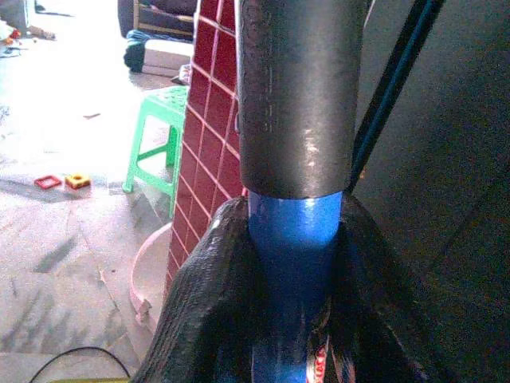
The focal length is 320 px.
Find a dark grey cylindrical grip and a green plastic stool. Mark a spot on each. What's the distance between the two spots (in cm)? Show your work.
Dark grey cylindrical grip: pixel (300, 45), depth ≈ 5.6 cm
Green plastic stool: pixel (165, 104), depth ≈ 111.4 cm
Difference across the image ≈ 41.4 cm
Depth difference = 111.4 - 5.6 = 105.8 cm
Straight-line distance = √(difference across the image² + depth difference²) = √(41.4² + 105.8²) = 113.6 cm
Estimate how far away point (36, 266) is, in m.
0.931
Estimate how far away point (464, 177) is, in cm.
33.4
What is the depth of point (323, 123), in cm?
6.0
